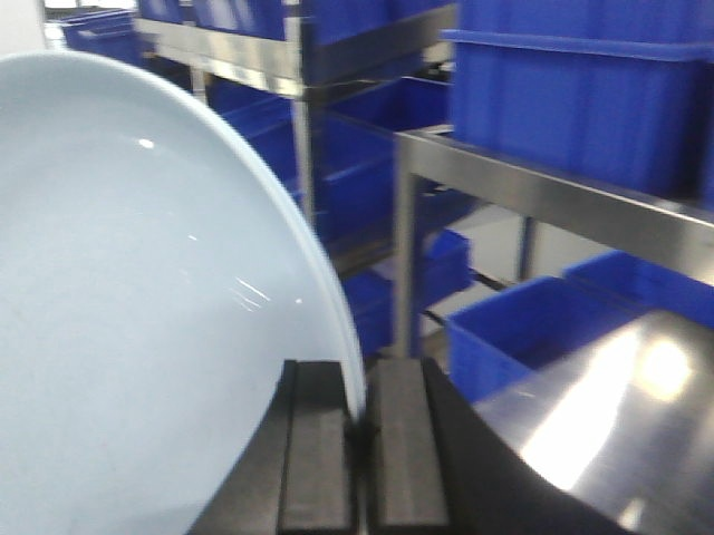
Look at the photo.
1. I want to know how far the steel tabletop @ x=602, y=436 is from the camera. In millimeters, please. Number only.
459
2. Which is closer: the glossy white plate @ x=124, y=323, the surface at x=436, y=441?
surface at x=436, y=441
3. Give me the depth of the surface at x=109, y=163. In millimeters, please. Number only.
149
4. does the surface at x=319, y=440 sit further than 210 mm away from the lens
Nope
5. how far apart the glossy white plate @ x=124, y=323 and the steel tabletop @ x=602, y=436
In millimeters, please. Number only.
424
6. How far from the camera would you say the surface at x=317, y=470 is in millimeters? Number only.
83
